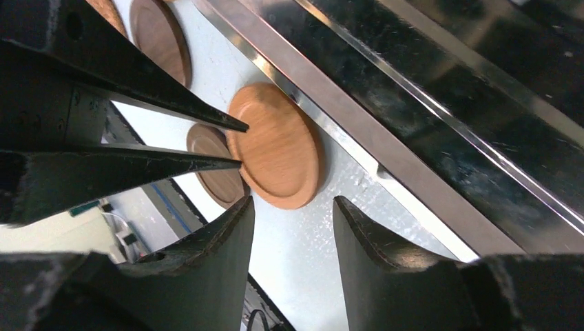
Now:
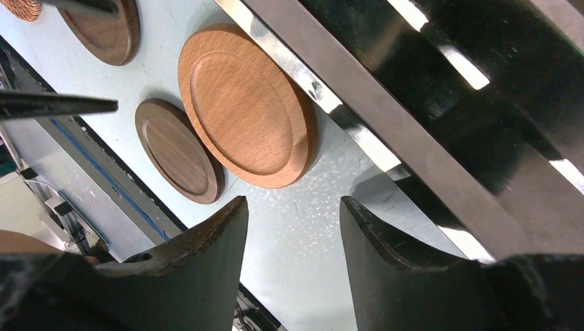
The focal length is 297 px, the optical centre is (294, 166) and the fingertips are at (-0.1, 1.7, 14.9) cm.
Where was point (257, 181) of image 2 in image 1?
[278, 203]
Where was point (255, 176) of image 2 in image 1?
[277, 199]
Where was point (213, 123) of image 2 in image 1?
[249, 154]
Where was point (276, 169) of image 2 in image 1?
[293, 192]
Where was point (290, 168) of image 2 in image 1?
[303, 190]
